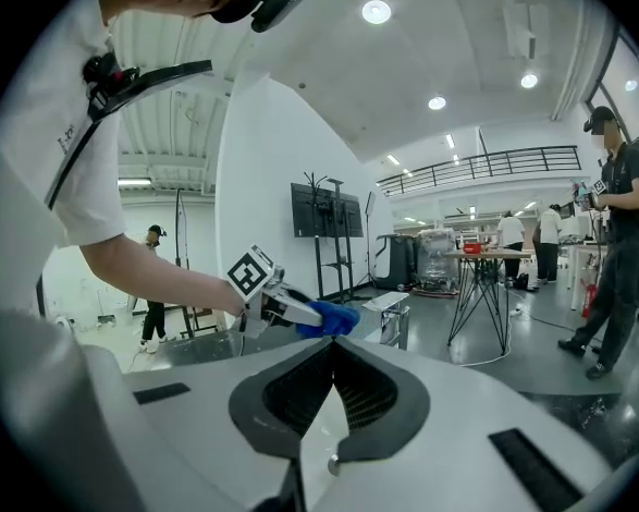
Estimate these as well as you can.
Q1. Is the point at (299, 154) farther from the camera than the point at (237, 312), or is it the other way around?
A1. point at (299, 154)

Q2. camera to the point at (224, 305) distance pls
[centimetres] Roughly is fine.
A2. 27

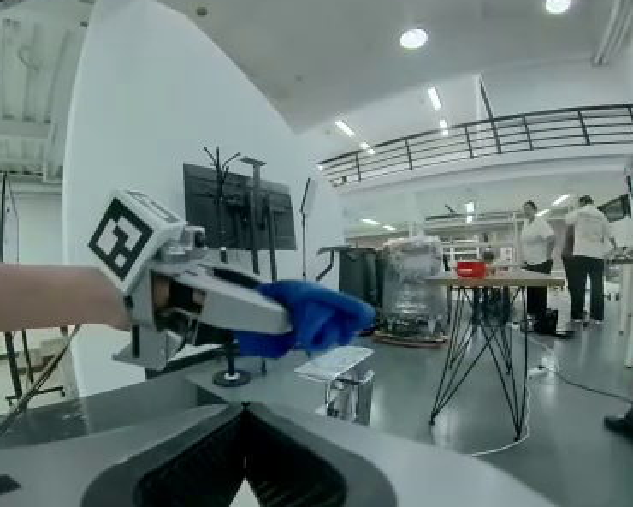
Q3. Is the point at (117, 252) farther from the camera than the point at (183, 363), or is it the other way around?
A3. point at (183, 363)

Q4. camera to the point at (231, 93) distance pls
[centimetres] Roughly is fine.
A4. 240

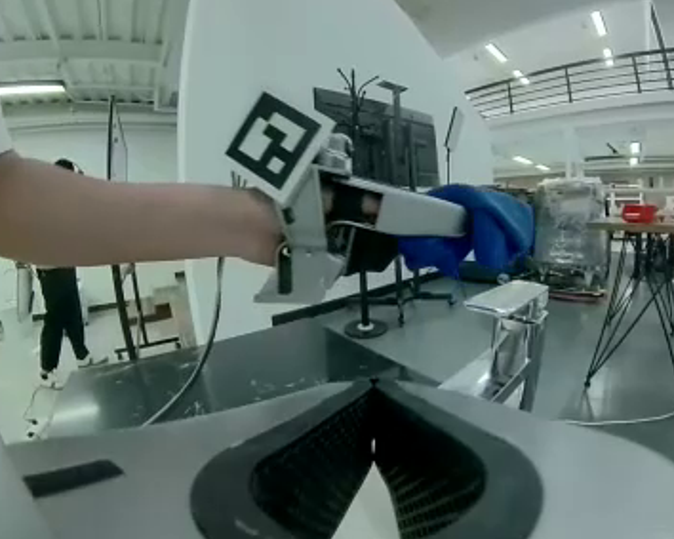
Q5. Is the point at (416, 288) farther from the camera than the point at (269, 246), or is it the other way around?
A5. point at (416, 288)

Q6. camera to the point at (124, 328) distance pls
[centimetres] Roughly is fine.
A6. 126

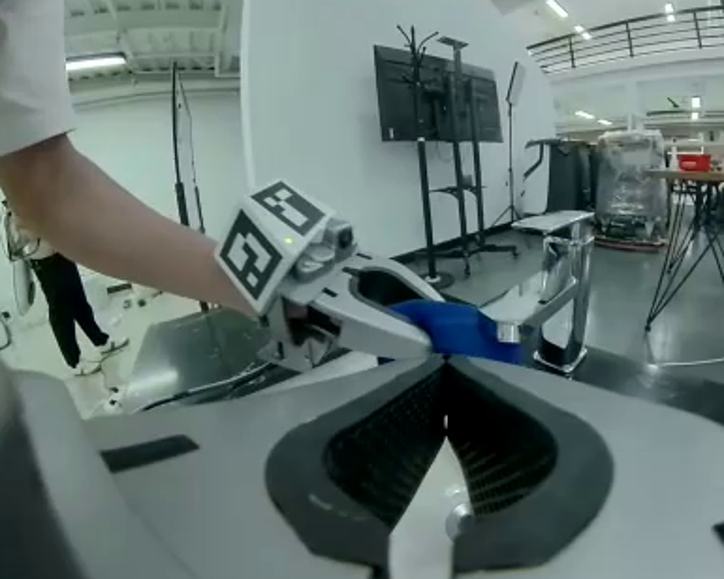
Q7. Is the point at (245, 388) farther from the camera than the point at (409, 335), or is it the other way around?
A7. point at (245, 388)

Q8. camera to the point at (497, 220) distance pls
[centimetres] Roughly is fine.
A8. 250

